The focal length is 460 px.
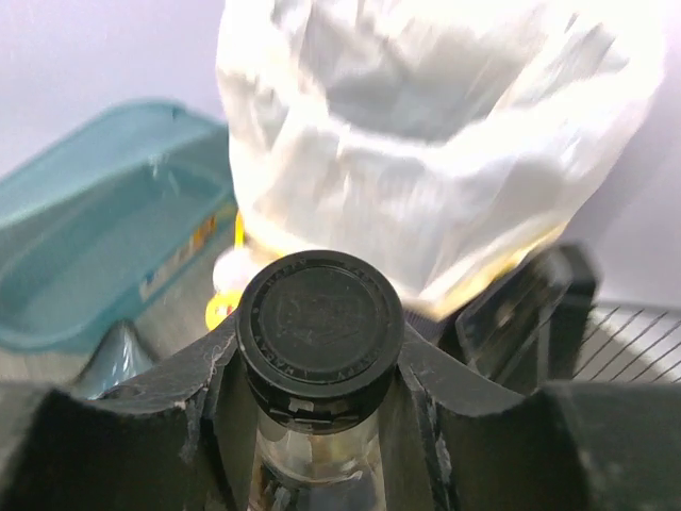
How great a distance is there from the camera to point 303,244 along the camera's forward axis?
13.35 inches

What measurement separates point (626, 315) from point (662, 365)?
6.3 cm

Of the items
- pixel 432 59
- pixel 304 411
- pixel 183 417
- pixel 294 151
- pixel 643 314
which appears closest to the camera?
pixel 183 417

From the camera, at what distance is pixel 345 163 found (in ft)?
0.87

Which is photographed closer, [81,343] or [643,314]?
[81,343]

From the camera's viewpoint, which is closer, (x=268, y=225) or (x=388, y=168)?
(x=388, y=168)

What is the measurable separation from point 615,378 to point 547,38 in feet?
1.16

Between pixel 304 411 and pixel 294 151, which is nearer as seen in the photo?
pixel 304 411

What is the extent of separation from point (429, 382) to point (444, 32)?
406 mm

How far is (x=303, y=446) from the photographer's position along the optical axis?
0.11 m

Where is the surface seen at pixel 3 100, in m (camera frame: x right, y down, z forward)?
(-0.440, -0.202, 0.583)

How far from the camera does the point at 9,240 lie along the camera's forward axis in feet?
1.90

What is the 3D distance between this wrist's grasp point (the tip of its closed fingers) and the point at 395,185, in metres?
0.13

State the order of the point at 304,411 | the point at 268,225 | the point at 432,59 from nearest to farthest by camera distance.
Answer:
the point at 304,411 < the point at 268,225 < the point at 432,59

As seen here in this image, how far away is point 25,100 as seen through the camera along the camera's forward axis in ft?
1.96

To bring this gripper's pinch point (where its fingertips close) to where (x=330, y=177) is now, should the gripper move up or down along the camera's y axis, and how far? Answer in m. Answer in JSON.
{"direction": "up", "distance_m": 0.065}

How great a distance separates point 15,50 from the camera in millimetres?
557

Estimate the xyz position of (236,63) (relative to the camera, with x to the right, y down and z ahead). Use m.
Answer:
(-0.072, -0.132, 0.314)

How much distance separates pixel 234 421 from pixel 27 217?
64.6 centimetres

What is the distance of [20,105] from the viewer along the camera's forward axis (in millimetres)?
599

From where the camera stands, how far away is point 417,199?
0.841 ft

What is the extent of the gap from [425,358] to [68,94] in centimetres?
70.9

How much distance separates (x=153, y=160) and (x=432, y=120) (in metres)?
0.42

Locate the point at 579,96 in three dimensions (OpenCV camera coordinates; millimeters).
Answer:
(144, -96, 281)

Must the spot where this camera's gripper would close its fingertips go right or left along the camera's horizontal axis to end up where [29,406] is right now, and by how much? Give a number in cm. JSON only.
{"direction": "left", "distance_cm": 1.7}

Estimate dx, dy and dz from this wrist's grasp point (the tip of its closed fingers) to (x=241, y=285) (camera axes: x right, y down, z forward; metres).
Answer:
(-0.074, 0.007, 0.224)

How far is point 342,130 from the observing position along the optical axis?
25.7cm
